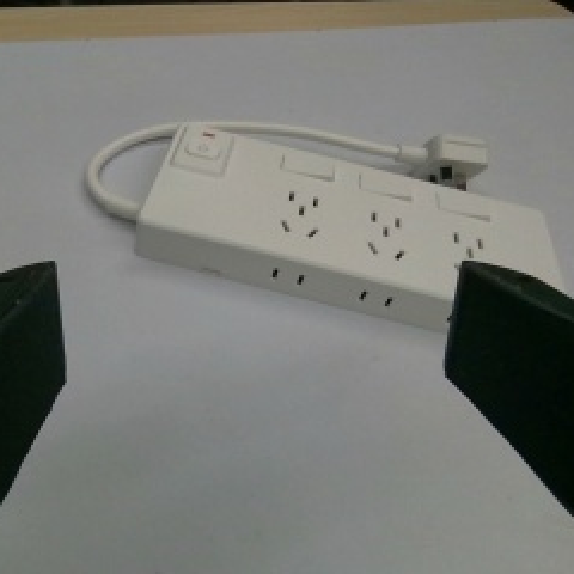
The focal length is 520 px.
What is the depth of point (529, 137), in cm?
38.8
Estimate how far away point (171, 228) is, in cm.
24.8
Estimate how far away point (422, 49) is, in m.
0.46
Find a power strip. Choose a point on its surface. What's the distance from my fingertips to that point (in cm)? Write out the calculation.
Where the fingertips would meet: at (268, 296), depth ≈ 11.2 cm
Power strip: at (350, 235), depth ≈ 25.9 cm
Ahead = object depth - fingertip depth = 25.9 - 11.2 = 14.7 cm
Right of the fingertips ≈ 5.4 cm
Down from the fingertips ≈ -2.8 cm
Total distance = √(ahead² + right² + down²) = √(14.7² + 5.4² + (-2.8)²) = 15.9 cm
